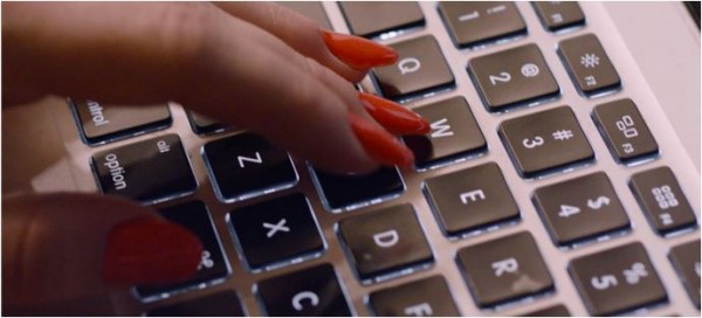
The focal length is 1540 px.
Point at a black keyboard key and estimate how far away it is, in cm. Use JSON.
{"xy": [145, 170], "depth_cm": 27.3}
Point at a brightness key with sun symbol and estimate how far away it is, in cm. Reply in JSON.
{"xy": [589, 66], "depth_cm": 28.6}
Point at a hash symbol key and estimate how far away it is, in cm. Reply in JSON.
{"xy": [545, 140], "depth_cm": 27.6}
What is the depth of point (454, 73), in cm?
28.8
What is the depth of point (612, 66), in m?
0.29
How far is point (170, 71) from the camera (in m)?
0.26
